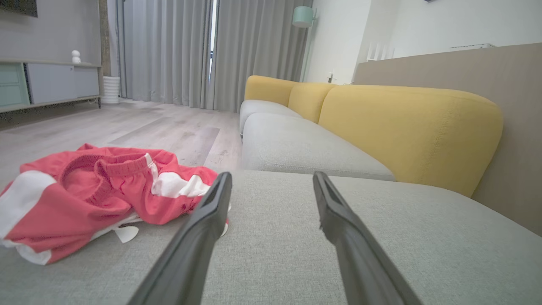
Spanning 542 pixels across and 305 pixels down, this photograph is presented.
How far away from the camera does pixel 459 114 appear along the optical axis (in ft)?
2.231

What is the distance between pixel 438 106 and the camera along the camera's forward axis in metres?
0.719

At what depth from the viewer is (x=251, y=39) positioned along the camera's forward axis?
10.935 ft

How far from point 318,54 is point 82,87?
9.231 ft

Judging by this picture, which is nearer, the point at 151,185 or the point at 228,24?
the point at 151,185

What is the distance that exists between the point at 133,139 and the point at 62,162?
64.19 inches

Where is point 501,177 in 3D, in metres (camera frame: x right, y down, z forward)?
(0.870, 0.060, 0.738)

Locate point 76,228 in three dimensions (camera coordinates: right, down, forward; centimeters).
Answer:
(-19.9, 6.8, 20.2)

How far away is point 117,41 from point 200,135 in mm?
2533

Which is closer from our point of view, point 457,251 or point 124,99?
point 457,251

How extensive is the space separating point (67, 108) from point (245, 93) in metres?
2.054

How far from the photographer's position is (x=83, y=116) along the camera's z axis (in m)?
2.010

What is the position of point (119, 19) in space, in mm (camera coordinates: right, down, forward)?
(-2282, -2145, 2971)

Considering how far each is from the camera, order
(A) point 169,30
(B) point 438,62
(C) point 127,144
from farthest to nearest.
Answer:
(A) point 169,30, (C) point 127,144, (B) point 438,62

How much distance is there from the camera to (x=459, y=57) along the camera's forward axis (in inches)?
37.23

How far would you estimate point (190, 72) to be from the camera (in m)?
3.348

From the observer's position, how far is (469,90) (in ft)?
2.912

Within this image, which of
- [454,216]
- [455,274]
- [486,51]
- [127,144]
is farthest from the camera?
[127,144]

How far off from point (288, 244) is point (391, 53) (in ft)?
6.932

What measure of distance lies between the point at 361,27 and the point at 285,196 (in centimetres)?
202.6

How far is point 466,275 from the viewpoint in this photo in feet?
0.886

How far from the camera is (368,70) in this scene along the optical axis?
1.680m

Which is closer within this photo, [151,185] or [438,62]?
[151,185]
